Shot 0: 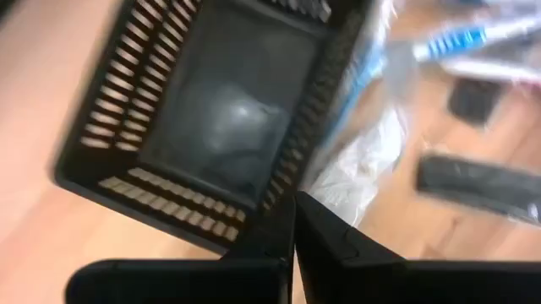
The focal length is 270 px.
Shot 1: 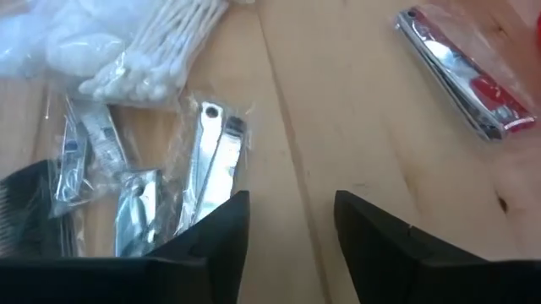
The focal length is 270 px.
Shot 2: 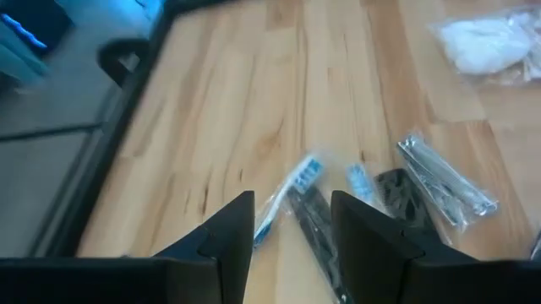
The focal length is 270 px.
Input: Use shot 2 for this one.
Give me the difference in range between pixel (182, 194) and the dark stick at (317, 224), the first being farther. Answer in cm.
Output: 6.1
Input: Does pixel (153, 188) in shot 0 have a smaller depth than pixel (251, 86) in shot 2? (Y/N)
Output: Y
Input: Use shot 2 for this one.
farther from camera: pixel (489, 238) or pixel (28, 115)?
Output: pixel (28, 115)
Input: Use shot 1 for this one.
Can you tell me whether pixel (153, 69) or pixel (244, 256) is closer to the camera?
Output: pixel (244, 256)
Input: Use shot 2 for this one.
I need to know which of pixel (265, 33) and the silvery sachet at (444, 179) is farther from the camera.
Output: pixel (265, 33)
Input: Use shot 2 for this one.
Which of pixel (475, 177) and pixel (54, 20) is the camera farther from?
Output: pixel (54, 20)
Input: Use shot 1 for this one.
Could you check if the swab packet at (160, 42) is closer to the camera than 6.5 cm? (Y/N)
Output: N
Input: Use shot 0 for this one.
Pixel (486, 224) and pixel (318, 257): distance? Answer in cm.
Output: 16.9
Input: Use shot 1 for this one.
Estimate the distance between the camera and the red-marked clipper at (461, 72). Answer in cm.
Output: 12.4
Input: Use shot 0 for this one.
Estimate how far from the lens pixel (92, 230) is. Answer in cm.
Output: 17.5
